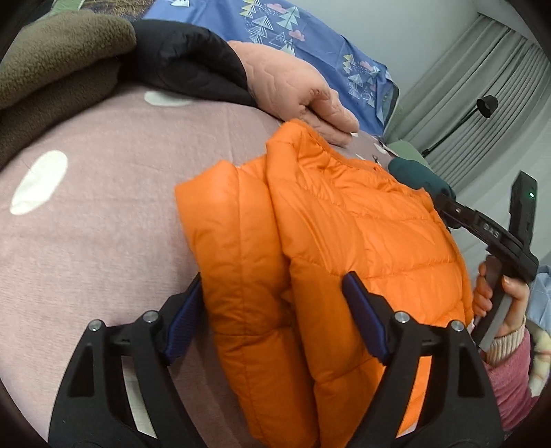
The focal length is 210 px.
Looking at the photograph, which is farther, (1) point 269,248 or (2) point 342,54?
(2) point 342,54

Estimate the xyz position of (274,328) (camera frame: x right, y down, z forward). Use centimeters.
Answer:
(0.0, 5.2, 9.2)

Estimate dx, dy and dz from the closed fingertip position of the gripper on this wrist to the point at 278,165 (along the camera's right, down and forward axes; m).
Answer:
(0.002, -0.071, 0.007)

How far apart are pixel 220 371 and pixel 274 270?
6.3 cm

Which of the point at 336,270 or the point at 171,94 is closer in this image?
the point at 336,270

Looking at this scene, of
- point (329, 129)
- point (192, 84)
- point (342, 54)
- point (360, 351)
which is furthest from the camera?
point (342, 54)

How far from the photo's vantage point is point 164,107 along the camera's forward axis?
20.0cm

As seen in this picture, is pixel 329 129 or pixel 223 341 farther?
pixel 329 129

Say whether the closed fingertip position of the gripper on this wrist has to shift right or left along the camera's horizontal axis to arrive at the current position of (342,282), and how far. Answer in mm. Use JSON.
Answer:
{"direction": "right", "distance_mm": 35}

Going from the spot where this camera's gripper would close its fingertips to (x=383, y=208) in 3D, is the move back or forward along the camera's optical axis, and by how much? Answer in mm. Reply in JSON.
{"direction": "forward", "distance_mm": 60}

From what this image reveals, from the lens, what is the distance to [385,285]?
12.6 cm

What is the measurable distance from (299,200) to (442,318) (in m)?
0.176

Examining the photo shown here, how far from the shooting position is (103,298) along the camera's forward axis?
0.261 feet

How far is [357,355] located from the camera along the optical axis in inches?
3.11

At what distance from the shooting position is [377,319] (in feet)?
0.233

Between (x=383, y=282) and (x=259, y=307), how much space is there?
0.290 ft

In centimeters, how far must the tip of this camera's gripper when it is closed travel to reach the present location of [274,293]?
3.5

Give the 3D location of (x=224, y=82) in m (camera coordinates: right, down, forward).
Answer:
(-0.073, -0.197, 0.252)

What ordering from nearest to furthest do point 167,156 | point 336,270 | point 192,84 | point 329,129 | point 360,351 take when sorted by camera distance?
point 360,351 < point 336,270 < point 167,156 < point 192,84 < point 329,129

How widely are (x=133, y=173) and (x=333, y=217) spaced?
5.90 inches

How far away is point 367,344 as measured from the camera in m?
0.071

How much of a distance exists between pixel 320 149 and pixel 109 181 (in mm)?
186

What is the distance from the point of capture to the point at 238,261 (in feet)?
0.305

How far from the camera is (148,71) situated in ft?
0.550

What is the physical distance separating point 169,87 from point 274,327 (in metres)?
0.271

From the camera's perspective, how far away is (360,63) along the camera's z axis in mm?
882

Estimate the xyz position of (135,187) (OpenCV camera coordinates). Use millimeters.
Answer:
(-103, -24, 129)
